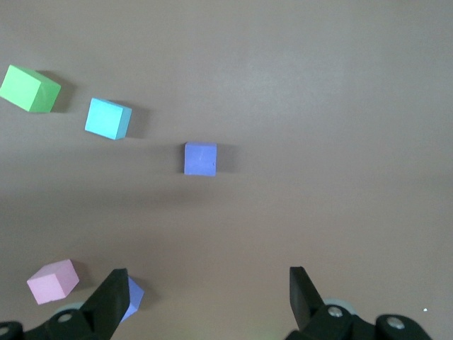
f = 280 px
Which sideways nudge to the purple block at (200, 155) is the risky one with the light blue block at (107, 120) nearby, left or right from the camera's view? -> left
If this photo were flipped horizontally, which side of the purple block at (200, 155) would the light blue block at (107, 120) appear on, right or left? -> right
